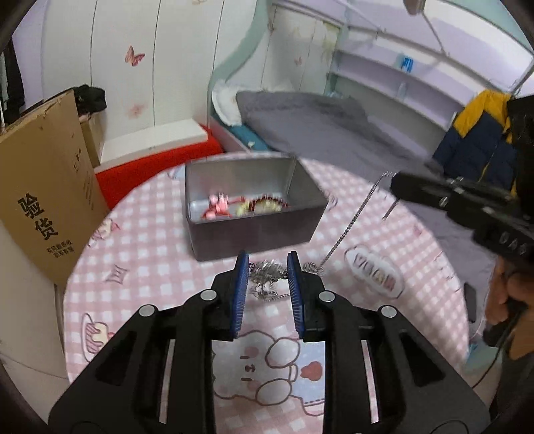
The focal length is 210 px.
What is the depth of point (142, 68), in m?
0.83
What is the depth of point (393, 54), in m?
1.05
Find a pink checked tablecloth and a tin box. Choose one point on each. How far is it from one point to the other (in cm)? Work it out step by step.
Pink checked tablecloth: at (140, 253), depth ≈ 19.7 cm
Tin box: at (257, 233), depth ≈ 20.3 cm
Difference across the image ≈ 13.7 cm
Depth difference = 20.3 − 19.7 = 0.6 cm
Straight-line distance = √(difference across the image² + depth difference²) = √(13.7² + 0.6²) = 13.7 cm
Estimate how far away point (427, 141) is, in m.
1.14
